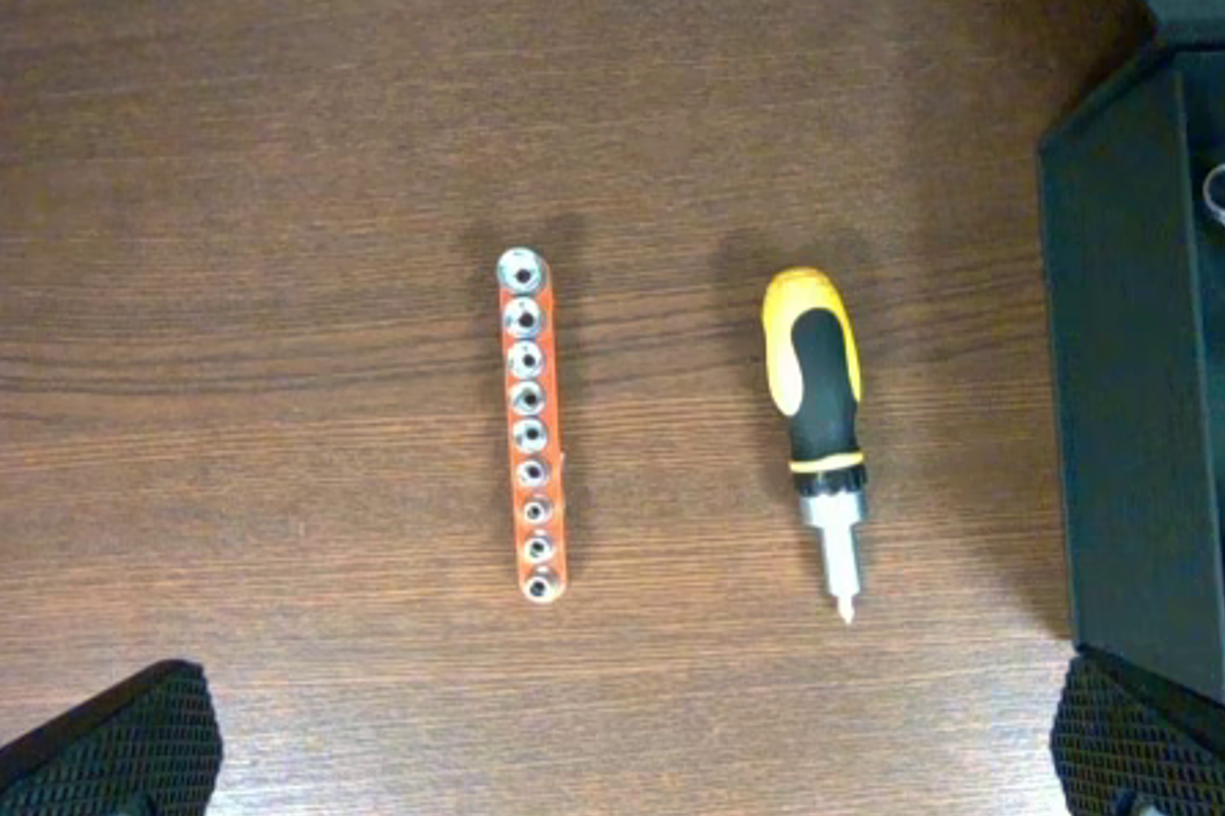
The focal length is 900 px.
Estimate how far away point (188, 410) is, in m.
0.323
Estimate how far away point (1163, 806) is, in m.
0.077
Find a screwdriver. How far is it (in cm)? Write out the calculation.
Position in the image: (814, 358)
Edge pixels: (798, 267), (849, 620)
Apparent size = sqrt((849 - 798)^2 + (620 - 267)^2) = 357 px
Real size ≈ 12.2 cm
Distance = focal length * real size / apparent size = 900 * 12.2 / 357 = 30.8 cm
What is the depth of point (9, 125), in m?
0.332
